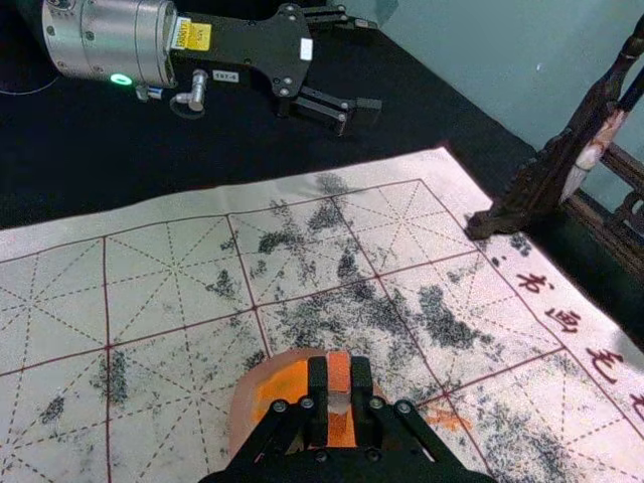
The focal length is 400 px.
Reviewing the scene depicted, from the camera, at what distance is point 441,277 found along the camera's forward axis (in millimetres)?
316

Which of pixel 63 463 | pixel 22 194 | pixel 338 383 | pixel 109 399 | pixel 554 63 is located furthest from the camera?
pixel 554 63

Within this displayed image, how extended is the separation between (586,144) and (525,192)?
62 mm

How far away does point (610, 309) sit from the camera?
0.30 meters

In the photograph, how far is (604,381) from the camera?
0.856ft

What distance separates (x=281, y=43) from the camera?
0.28 meters

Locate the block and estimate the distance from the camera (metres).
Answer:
(340, 386), 0.149 metres

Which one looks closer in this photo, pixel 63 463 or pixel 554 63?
pixel 63 463

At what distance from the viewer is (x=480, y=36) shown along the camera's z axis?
490mm

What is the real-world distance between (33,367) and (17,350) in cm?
1.9

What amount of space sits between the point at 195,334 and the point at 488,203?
0.29 m

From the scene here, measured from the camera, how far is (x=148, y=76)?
0.27 m

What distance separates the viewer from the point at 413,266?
0.32 metres

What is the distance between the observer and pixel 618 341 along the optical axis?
0.928 ft

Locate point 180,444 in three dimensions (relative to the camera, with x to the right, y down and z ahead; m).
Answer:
(-0.078, 0.114, 0.221)

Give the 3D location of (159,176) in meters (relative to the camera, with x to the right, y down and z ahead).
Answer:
(-0.151, -0.062, 0.374)

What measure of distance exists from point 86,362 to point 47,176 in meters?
0.21

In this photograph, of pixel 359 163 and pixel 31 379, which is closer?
pixel 31 379
